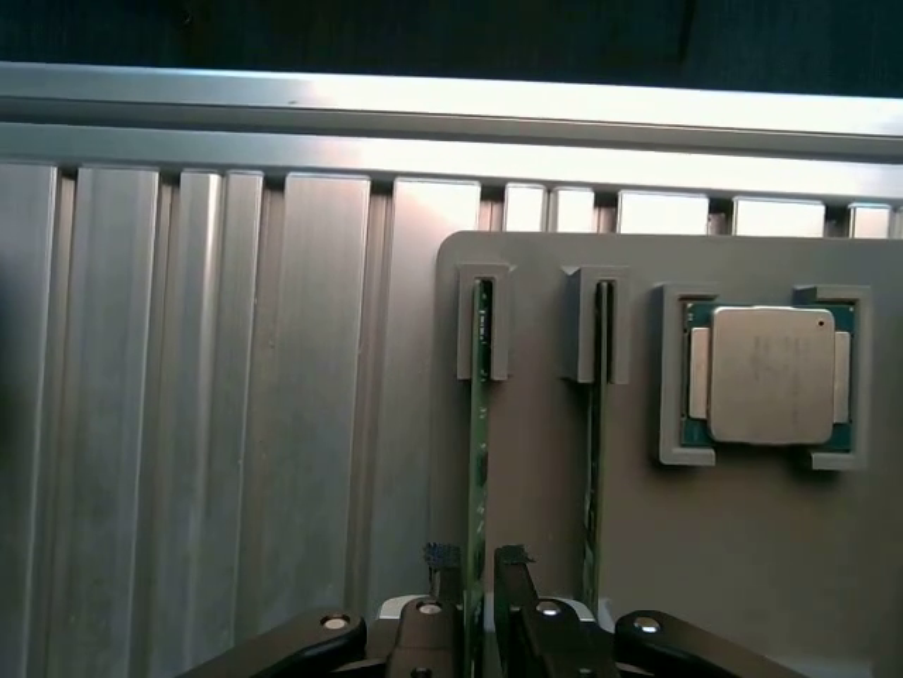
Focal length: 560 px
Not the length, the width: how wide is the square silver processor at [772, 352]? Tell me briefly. About 3.8 centimetres across.
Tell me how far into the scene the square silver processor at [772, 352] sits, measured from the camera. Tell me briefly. Roughly 17.1 centimetres.
